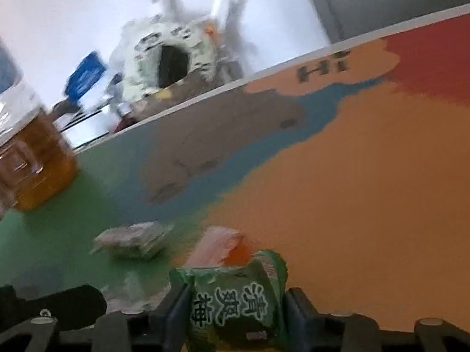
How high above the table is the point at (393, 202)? It's 0.0 inches up.
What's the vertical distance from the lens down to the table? The camera is at 5.9 inches.
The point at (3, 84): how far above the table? Its height is 5.6 inches.
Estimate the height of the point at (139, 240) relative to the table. Its height is 0.7 inches.
